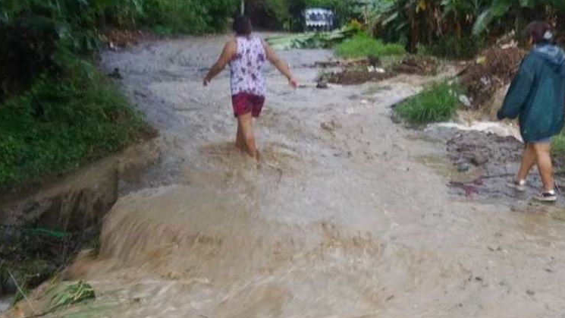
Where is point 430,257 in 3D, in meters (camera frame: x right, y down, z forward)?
(1.05, 0.70, 5.12)

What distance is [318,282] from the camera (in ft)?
16.0

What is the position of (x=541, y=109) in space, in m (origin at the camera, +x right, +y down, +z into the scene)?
(2.25, -0.43, 6.17)

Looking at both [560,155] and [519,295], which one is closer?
[519,295]

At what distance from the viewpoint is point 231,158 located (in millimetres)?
7811

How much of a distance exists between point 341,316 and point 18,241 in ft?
12.4

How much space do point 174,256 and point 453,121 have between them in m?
5.49

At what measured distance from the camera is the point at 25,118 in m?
8.26

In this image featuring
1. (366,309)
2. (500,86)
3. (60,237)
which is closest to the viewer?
(366,309)

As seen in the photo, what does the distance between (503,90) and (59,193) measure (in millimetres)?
6172

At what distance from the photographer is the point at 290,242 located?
18.4 ft

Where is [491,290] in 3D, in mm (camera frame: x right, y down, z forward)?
(1311, 825, 4503)

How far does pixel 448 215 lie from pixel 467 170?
1703 mm

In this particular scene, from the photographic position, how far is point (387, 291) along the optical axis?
15.2 ft

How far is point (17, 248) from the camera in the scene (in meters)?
6.74

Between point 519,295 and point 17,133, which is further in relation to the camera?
point 17,133

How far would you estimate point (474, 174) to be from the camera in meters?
7.48

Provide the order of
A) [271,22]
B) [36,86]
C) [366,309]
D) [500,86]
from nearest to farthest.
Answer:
1. [366,309]
2. [36,86]
3. [500,86]
4. [271,22]

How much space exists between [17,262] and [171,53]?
12721mm

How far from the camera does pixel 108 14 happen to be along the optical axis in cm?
2144

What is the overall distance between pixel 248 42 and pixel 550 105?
2.96 metres

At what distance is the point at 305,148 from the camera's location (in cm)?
853
